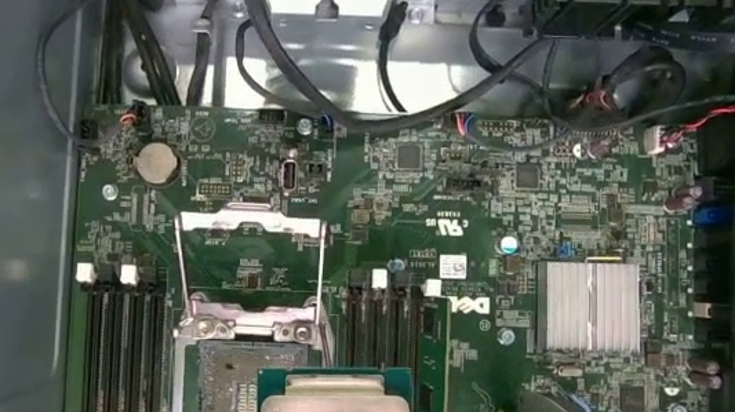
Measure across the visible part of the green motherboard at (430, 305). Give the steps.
Real span ~ 29.7 cm
Edges: (72, 305), (690, 305)
Apparent span = 690 - 72 = 618 px
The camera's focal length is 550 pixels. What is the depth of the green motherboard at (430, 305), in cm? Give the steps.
Depth = focal length * real span / apparent span = 550 * 29.7 / 618 = 26.4 cm
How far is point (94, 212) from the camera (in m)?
0.27
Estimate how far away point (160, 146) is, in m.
0.26
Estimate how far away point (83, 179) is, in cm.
26.8
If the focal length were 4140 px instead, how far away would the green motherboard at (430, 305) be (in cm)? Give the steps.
Depth = focal length * real span / apparent span = 4140 * 29.7 / 618 = 199.0 cm
